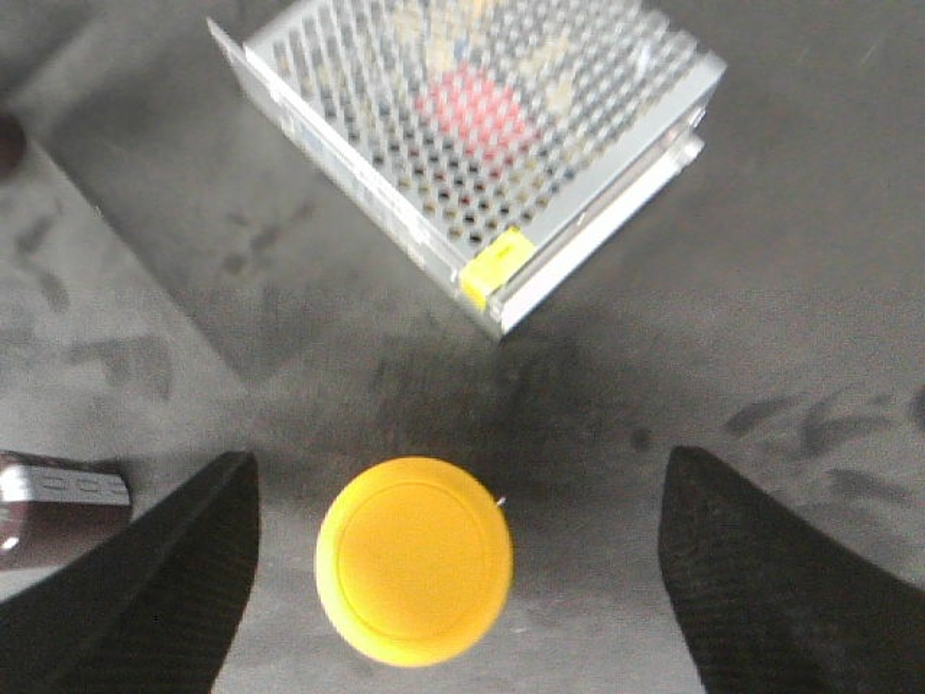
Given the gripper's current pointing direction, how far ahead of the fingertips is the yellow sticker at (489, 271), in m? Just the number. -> 0.090
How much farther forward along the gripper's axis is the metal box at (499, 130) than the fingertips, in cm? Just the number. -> 11.7
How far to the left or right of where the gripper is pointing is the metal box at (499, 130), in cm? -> 1.2 to the right
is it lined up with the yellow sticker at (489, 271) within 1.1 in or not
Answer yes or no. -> Yes
